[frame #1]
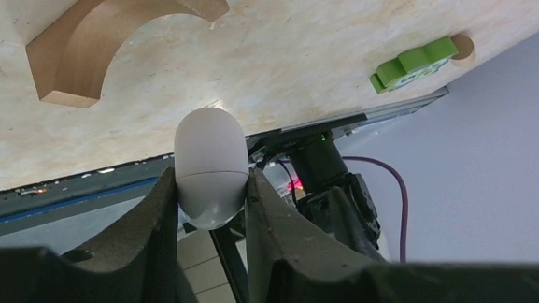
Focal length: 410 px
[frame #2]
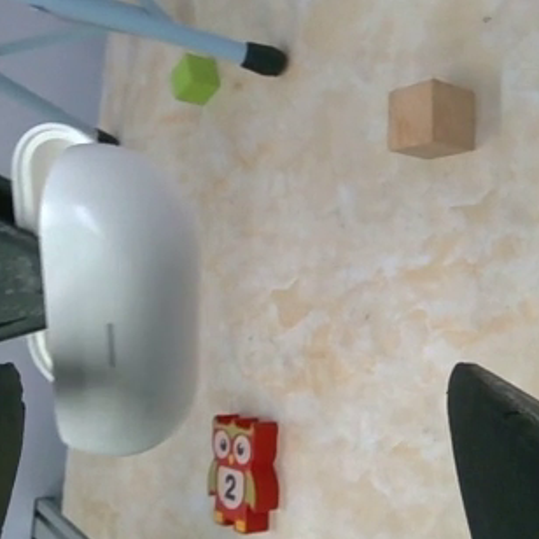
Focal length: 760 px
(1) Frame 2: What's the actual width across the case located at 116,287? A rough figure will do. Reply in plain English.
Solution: About 30 mm.
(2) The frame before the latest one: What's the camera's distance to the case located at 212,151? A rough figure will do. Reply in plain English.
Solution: Looks like 128 mm.
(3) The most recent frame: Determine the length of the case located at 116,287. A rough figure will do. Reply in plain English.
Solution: I'd say 63 mm.
